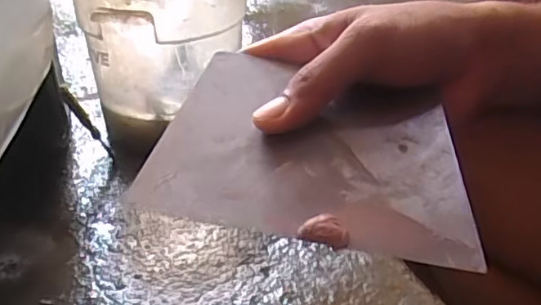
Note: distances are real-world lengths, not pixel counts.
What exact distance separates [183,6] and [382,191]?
0.686 meters

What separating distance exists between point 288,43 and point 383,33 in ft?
0.174

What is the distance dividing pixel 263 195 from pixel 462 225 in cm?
8.4

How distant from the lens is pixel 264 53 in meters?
0.286

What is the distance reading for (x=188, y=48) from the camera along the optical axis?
89.7 centimetres

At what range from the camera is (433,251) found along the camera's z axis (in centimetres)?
23.0

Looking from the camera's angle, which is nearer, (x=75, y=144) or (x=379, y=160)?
(x=379, y=160)

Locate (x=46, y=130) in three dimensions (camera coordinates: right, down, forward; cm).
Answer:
(-35.3, -3.6, 88.1)

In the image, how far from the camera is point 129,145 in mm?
957

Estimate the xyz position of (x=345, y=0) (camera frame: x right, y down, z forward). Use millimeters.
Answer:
(219, -445, 1612)

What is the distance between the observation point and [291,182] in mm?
244

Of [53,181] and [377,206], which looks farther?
[53,181]

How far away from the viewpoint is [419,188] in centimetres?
24.5

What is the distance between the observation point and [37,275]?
0.762m

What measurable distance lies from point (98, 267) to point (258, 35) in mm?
938

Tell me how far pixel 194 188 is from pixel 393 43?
0.110 metres

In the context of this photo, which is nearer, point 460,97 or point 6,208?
point 460,97

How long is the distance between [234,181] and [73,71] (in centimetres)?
122.3

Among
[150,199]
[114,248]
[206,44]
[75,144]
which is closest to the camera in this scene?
[150,199]

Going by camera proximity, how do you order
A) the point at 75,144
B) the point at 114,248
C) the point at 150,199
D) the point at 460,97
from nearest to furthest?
the point at 150,199
the point at 460,97
the point at 114,248
the point at 75,144

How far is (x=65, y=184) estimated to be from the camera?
3.061 ft

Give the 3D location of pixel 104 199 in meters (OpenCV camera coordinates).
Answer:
(-0.266, 0.073, 0.904)

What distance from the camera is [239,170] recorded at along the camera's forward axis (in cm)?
24.7
